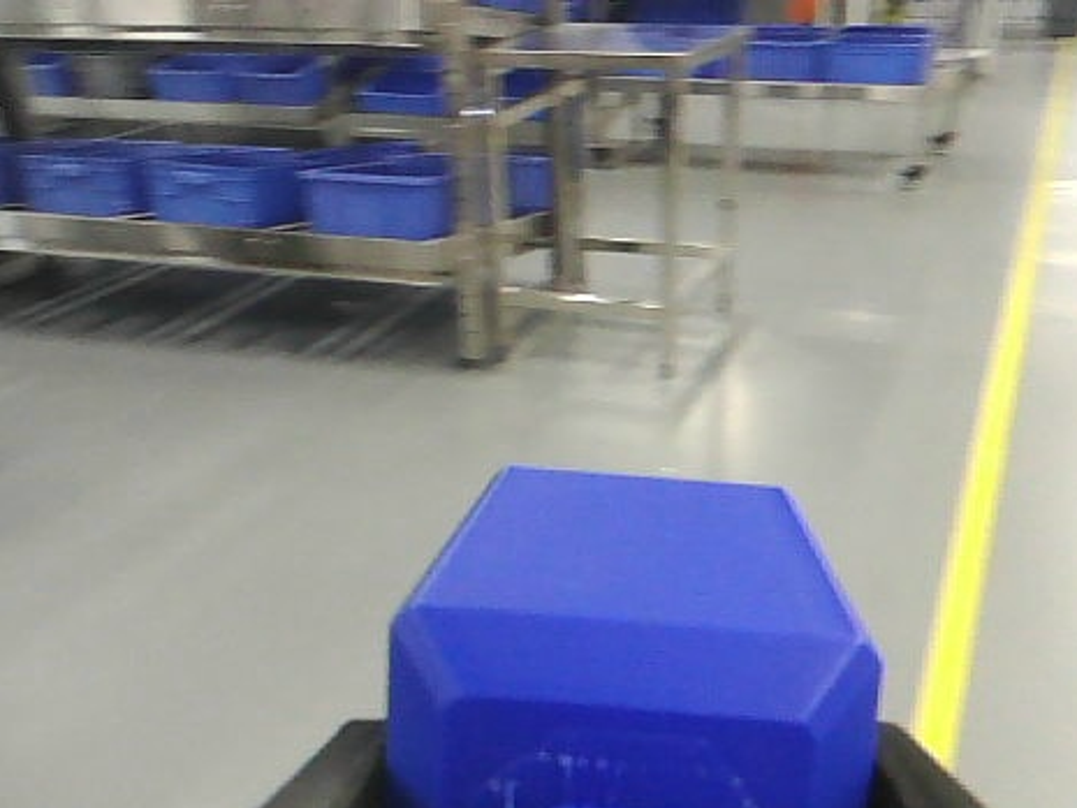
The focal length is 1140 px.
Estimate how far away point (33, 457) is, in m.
2.603
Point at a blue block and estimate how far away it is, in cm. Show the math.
Position in the image: (635, 665)
Opposite edges: (389, 763), (865, 797)
Size in the image = √((865 − 389)² + (797 − 763)²) = 477 px
Physical size ≈ 4.4 cm
Depth = focal length × physical size ÷ size in the image = 1140 × 4.4 ÷ 477 = 10.5 cm
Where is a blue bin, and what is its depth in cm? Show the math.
Position in the image: (392, 197)
Opposite edges: (307, 206), (452, 194)
Size in the image = √((452 − 307)² + (206 − 194)²) = 145 px
Physical size ≈ 38.0 cm
Depth = focal length × physical size ÷ size in the image = 1140 × 38.0 ÷ 145 = 298.8 cm
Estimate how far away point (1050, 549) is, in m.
2.153
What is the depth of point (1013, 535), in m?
2.199
